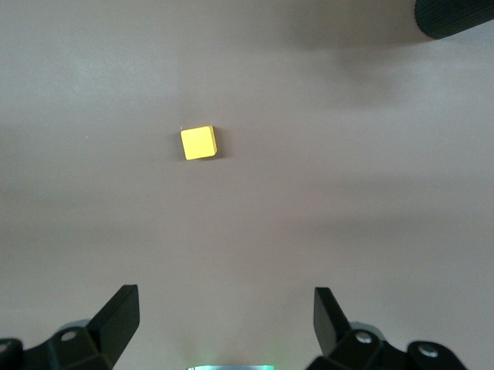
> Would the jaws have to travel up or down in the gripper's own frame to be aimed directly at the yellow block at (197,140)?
It's up in the gripper's frame.
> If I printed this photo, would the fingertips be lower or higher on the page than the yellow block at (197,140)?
In the photo, the fingertips appear lower than the yellow block at (197,140).
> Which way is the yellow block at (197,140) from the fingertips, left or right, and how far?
Maybe 6.9cm to the left.
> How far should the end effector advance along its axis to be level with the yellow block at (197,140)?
33.8cm forward.
